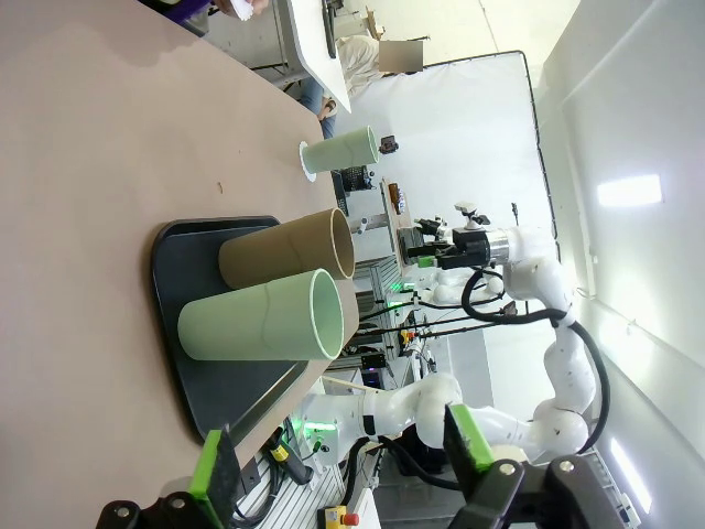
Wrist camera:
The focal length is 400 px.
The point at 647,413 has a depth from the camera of 258.1 cm.
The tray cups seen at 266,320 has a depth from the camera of 34.7 cm.
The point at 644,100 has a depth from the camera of 213.1 cm.
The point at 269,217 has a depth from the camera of 61.5 cm.
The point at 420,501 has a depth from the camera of 327.2 cm.
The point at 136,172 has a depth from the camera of 35.5 cm.
